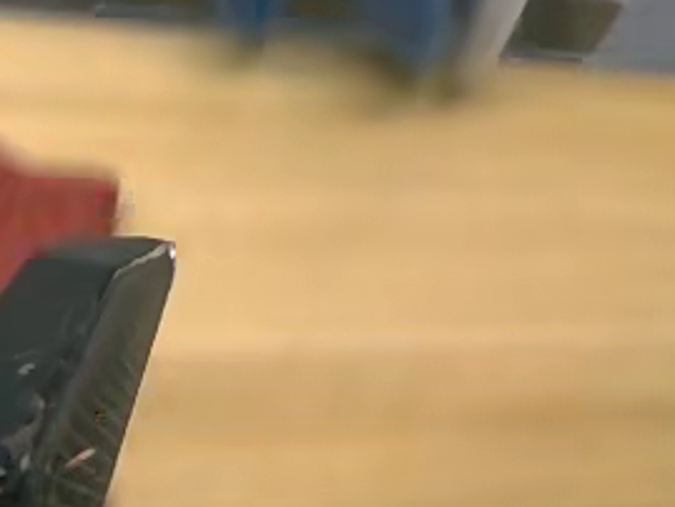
[INFO] farther one between pixel (661,91) and pixel (452,468): pixel (661,91)
